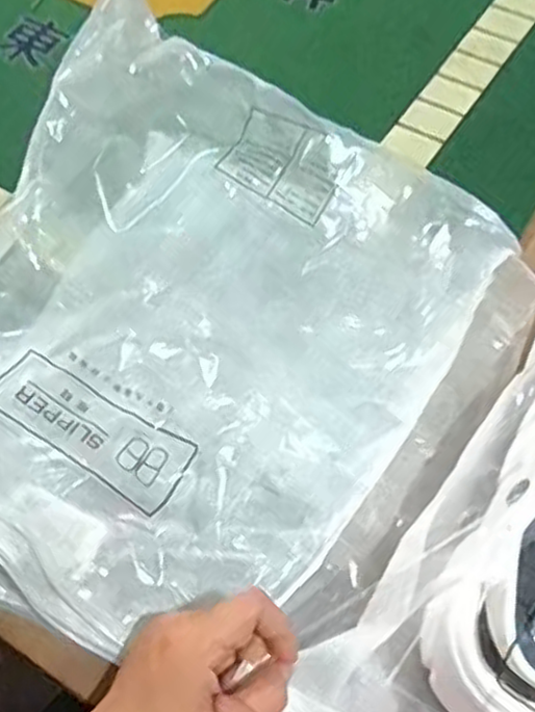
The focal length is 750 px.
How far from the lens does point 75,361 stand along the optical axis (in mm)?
446

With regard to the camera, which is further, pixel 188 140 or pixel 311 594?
pixel 188 140

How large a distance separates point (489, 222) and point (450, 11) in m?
0.24

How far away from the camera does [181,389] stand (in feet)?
1.43

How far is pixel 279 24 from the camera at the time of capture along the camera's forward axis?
64.7 cm

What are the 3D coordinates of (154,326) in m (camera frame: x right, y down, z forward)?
(-0.070, -0.017, 0.465)

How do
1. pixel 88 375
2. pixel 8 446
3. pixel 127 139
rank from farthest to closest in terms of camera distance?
pixel 127 139 → pixel 88 375 → pixel 8 446

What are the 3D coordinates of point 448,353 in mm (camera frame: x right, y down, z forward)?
(106, 0, 462)

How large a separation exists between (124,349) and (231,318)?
68 mm

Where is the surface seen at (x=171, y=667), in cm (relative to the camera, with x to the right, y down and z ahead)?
(-4.5, 14.6, 33.4)

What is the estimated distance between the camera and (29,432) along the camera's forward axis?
0.40 metres

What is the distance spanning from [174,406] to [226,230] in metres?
0.13

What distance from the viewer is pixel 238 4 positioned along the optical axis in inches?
26.15

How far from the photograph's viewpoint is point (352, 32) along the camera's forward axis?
0.64 metres

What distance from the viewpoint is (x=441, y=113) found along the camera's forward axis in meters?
0.60

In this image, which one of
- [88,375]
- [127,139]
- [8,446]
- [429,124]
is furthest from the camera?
[429,124]

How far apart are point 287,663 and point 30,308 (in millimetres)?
267

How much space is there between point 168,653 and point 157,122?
13.19 inches

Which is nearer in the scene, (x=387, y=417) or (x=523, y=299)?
(x=387, y=417)

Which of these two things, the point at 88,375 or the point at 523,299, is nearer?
the point at 88,375

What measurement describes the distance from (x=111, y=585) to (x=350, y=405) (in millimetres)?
172

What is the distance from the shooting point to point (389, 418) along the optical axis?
0.44 m

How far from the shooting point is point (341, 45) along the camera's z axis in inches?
24.96
